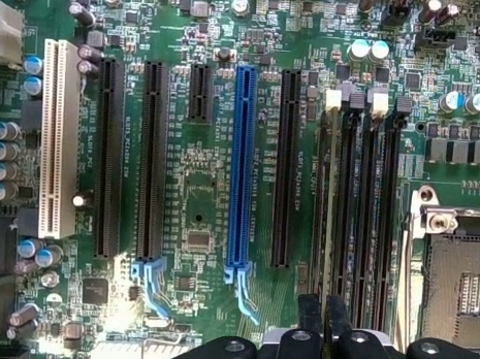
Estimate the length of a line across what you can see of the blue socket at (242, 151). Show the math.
Real size: about 9.3 cm
Edge pixels: (236, 272), (248, 65)
Size in the image = sqrt((248 - 236)^2 + (272 - 65)^2) = 207 px
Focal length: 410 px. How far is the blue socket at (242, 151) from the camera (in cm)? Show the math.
Depth = focal length * real size / size in the image = 410 * 9.3 / 207 = 18.4 cm
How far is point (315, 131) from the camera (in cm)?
19.0
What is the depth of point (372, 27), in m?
0.19
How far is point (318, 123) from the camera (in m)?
0.19
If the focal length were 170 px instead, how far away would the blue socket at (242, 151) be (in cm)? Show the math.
Depth = focal length * real size / size in the image = 170 * 9.3 / 207 = 7.6 cm
